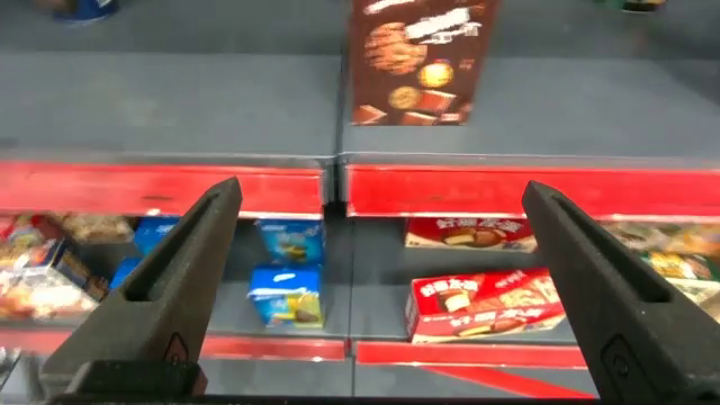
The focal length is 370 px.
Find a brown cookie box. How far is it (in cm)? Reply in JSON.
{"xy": [419, 38], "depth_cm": 24.3}
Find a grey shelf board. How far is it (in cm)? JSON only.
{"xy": [388, 263], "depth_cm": 69.6}
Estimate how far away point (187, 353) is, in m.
0.083
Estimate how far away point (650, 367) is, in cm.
6.9
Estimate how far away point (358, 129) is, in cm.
29.5
